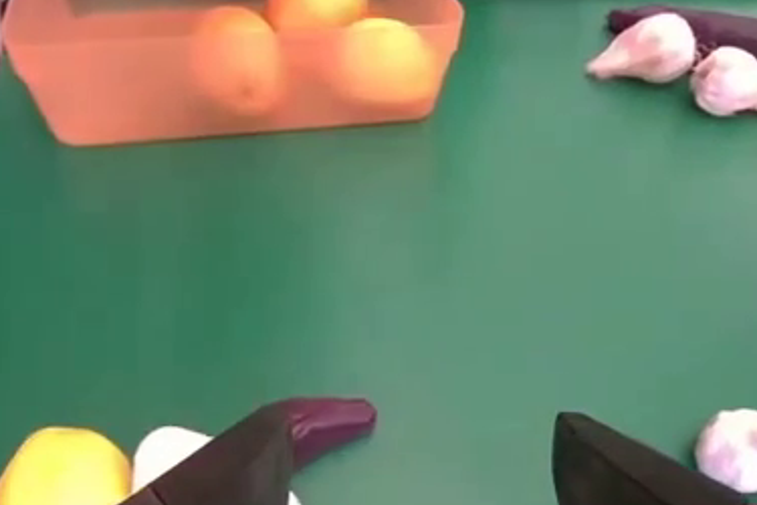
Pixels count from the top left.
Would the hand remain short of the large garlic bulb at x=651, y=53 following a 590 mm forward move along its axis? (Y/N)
N
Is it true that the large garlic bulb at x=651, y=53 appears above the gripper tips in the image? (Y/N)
Y
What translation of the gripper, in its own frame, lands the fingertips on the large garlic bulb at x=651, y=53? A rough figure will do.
Right by 179 mm, then up by 70 mm, then forward by 374 mm
